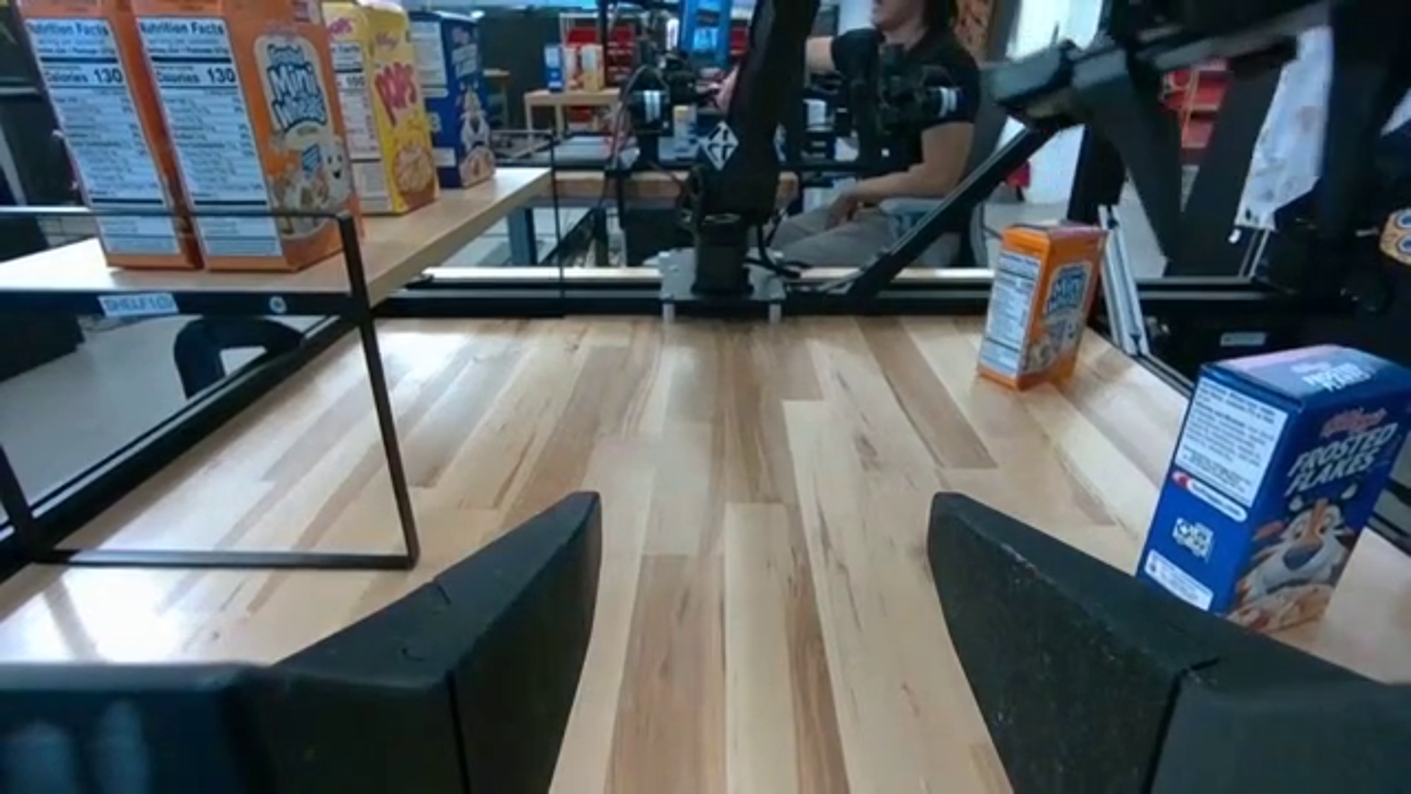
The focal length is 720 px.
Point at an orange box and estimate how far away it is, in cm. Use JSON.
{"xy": [1050, 252], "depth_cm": 51.9}
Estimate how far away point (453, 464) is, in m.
0.47
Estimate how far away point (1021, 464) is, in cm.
46.5
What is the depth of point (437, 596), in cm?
7.1
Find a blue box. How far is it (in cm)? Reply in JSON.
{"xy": [457, 78], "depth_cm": 53.0}
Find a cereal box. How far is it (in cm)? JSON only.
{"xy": [1295, 415], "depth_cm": 26.5}
